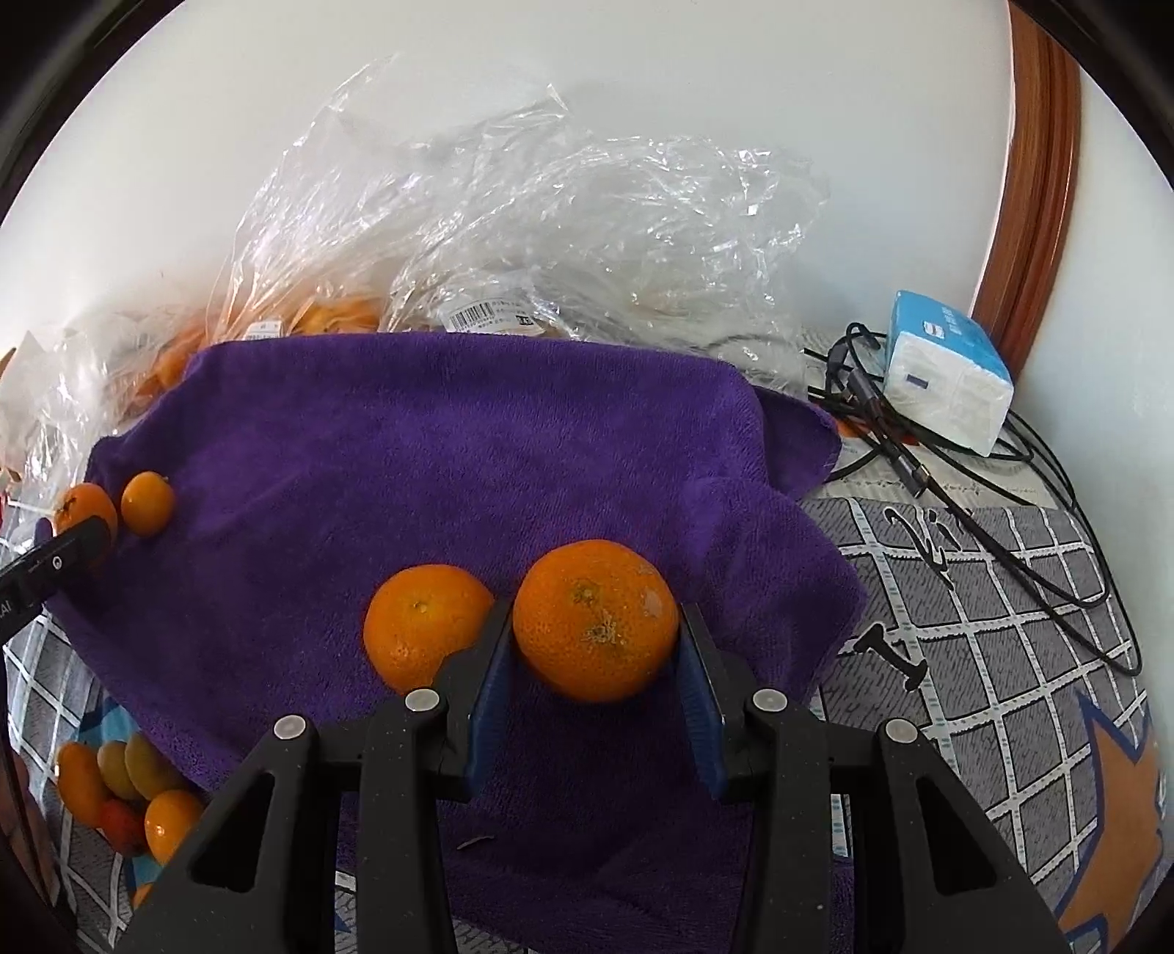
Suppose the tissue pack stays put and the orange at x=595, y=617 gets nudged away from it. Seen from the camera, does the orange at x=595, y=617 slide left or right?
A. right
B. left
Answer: B. left
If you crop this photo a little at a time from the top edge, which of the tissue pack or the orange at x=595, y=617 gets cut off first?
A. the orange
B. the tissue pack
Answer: B. the tissue pack
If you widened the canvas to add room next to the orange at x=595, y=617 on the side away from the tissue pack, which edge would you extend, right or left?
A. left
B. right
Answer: A. left
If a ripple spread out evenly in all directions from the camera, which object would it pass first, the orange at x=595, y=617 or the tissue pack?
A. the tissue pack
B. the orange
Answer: B. the orange
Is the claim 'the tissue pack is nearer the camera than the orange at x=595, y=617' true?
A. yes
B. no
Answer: B. no
